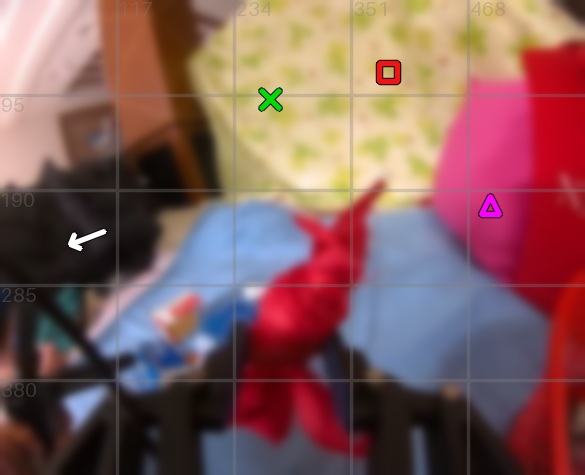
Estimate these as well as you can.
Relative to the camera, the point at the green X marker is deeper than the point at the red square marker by 170 millimeters.
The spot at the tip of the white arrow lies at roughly 538 millimeters from the camera.
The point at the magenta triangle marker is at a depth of 303 millimeters.
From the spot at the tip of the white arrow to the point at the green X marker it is 849 millimeters.
